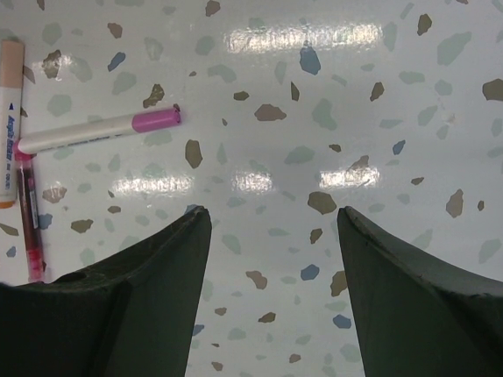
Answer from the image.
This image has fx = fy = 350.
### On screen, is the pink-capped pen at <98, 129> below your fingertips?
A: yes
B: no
B

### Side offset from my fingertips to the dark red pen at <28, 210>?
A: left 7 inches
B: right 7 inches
A

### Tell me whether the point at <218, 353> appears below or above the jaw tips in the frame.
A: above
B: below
B

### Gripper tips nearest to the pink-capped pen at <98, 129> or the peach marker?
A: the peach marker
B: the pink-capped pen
B

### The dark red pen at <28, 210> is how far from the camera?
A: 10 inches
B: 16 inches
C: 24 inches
A

